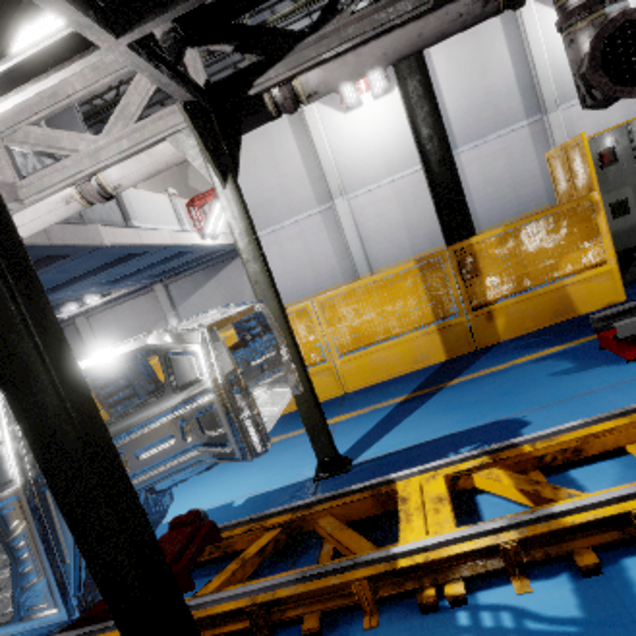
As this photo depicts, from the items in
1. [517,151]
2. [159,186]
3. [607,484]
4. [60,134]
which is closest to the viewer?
[607,484]

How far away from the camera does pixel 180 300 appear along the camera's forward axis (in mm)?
26613

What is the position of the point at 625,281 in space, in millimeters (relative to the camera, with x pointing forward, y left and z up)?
(10138, -4677, 443)

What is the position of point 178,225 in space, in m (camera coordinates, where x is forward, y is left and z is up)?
(17.59, 3.89, 2.40)

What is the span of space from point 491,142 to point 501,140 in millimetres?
333

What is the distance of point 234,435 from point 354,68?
3899mm

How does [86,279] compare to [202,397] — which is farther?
[86,279]

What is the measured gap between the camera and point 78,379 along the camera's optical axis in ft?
6.49

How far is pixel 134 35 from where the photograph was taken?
12.4 ft

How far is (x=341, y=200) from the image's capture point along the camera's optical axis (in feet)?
82.3

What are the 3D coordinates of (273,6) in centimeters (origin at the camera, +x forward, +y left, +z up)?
(1944, 136, 850)

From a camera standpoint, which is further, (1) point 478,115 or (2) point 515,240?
(1) point 478,115

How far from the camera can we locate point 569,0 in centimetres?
558

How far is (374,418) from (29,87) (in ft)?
16.2

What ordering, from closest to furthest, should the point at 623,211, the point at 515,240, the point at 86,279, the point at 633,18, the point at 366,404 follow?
1. the point at 633,18
2. the point at 366,404
3. the point at 515,240
4. the point at 623,211
5. the point at 86,279

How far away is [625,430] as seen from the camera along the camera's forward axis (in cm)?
411

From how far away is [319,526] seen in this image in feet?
13.8

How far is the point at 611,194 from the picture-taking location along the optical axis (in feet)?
32.9

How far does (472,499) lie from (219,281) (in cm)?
2289

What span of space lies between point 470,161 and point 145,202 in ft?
44.4

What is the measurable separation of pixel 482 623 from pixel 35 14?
4268 mm

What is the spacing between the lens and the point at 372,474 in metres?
5.43

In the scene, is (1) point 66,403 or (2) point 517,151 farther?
(2) point 517,151
